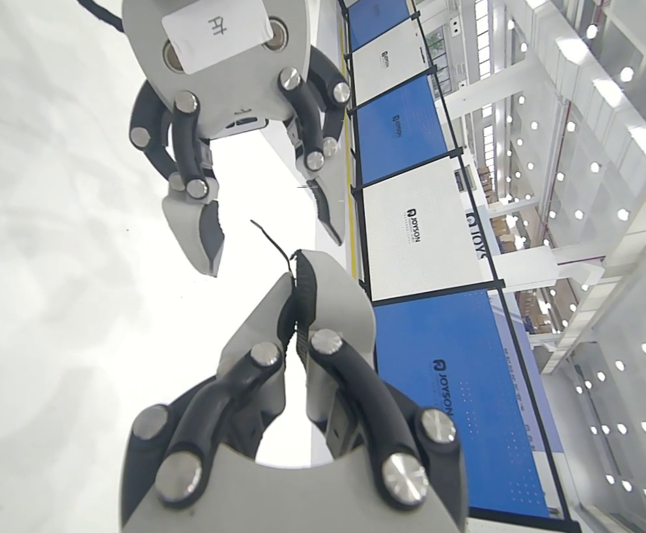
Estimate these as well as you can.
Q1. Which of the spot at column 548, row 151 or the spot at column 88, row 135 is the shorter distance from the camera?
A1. the spot at column 88, row 135

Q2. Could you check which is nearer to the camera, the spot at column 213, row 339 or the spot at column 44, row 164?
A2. the spot at column 44, row 164

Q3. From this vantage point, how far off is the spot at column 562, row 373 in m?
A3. ~6.85 meters

